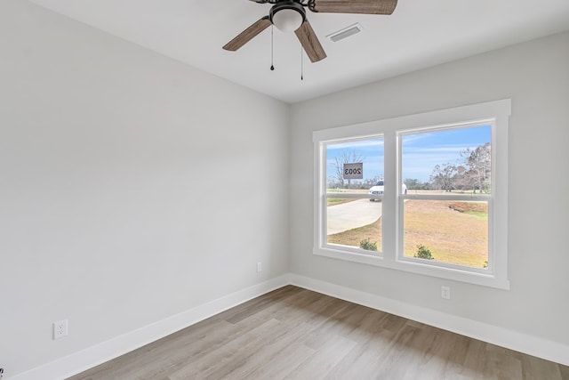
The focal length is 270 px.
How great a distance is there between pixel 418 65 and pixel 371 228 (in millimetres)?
1941

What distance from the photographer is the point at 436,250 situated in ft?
9.57

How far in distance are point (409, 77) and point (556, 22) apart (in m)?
1.17

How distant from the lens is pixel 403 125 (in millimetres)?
3053

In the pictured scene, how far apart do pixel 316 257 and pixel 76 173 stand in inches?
116

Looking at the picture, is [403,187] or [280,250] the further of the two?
[280,250]

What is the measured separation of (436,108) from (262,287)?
121 inches

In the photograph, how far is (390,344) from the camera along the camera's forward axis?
2482 mm

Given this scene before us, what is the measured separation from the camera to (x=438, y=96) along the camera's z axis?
9.25 feet

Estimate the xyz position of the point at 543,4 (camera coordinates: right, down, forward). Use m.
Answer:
(1.86, -1.33, 1.91)

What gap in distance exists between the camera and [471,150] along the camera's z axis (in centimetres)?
273

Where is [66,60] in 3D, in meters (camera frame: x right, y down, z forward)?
(-1.69, -1.01, 2.06)

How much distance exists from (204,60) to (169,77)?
40 cm

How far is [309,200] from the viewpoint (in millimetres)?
3943

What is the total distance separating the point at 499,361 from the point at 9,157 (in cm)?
407

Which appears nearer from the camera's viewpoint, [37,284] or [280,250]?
[37,284]

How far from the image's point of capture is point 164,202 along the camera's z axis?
2.64 metres

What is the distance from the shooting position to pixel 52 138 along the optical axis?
6.54 ft

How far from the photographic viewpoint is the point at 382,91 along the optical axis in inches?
127

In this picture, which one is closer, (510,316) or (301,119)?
(510,316)

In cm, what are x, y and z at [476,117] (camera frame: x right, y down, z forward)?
(188, -70, 260)

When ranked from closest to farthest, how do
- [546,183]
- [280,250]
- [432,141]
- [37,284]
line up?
[37,284] < [546,183] < [432,141] < [280,250]

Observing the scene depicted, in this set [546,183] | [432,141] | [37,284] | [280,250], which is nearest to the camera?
[37,284]
